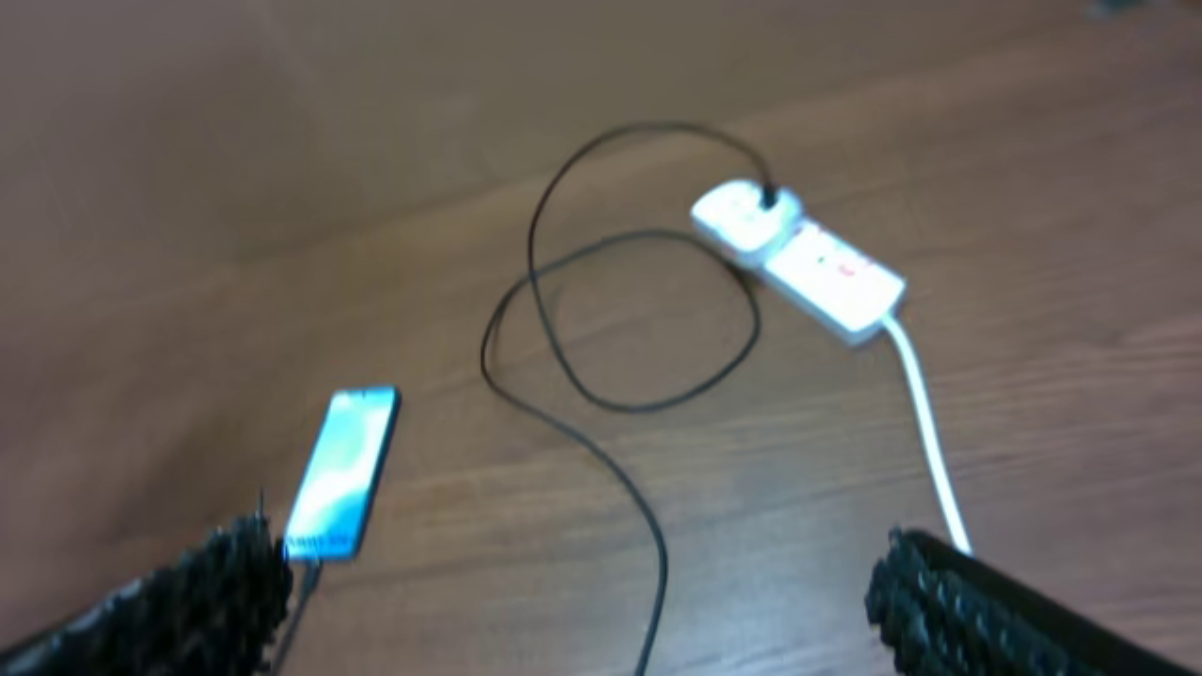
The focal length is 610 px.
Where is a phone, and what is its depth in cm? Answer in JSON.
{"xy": [323, 534], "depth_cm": 50.5}
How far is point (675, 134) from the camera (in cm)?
70.2
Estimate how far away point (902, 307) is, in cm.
48.8
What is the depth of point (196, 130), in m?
0.667
